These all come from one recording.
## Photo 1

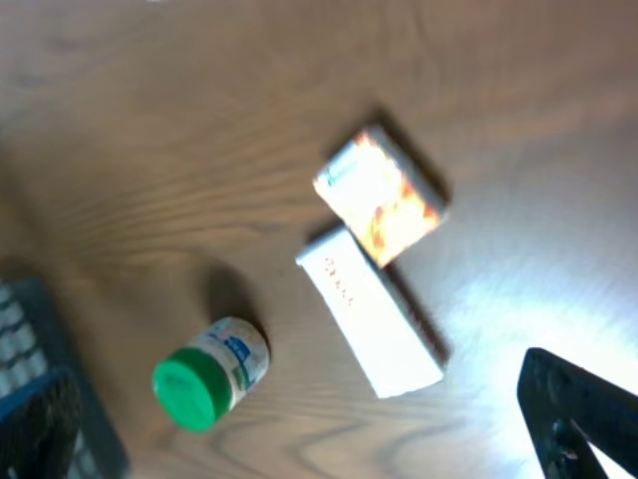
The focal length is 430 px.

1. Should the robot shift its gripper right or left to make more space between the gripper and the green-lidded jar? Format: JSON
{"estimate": "right"}
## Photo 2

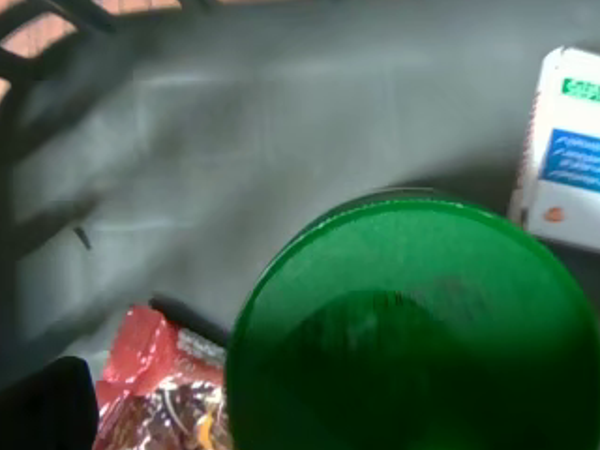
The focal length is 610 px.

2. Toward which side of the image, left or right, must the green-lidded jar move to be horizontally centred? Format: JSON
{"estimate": "left"}
